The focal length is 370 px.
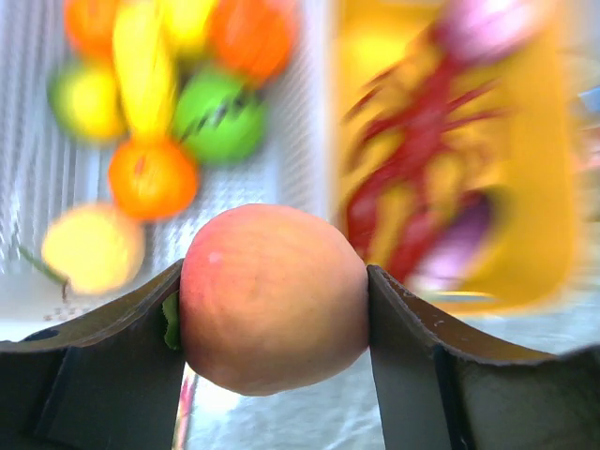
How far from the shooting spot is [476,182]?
369 mm

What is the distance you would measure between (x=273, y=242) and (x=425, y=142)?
27.4cm

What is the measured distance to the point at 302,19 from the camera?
31.1cm

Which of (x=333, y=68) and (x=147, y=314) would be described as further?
(x=333, y=68)

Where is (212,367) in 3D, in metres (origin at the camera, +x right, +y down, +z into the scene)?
(-0.025, 0.041, 0.108)

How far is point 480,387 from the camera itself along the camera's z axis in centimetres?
5.2

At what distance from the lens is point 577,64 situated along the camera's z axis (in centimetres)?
30.3

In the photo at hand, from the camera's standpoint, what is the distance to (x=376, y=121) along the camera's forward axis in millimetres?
368

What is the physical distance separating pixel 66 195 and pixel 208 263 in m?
0.288

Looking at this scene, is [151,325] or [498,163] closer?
[151,325]

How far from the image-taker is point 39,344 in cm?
6.6

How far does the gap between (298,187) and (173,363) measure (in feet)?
0.727

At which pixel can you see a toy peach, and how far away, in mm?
(272, 281), 107 mm

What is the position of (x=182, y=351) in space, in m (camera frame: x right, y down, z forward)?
(-0.037, 0.040, 0.117)

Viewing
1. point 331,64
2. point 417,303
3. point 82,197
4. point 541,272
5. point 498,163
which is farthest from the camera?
point 498,163

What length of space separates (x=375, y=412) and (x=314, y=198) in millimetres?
240

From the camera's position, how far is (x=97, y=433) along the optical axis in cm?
7.4

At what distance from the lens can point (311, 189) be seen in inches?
11.25
